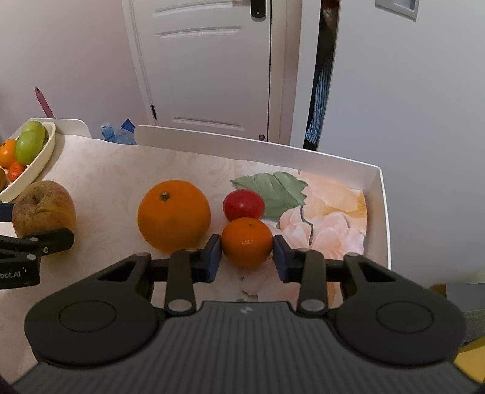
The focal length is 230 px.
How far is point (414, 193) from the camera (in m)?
0.28
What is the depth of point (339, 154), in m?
0.28
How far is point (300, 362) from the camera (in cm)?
3.7
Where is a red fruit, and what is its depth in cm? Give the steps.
Location: (245, 203)
Endpoints: (222, 206), (264, 203)
Size in pixels = sqrt((264 - 222)**2 + (206 - 203)**2) = 42 px
True size ~ 3.3 cm
Distance from the camera = focal length * true size / size in pixels = 230 * 3.3 / 42 = 18.1 cm
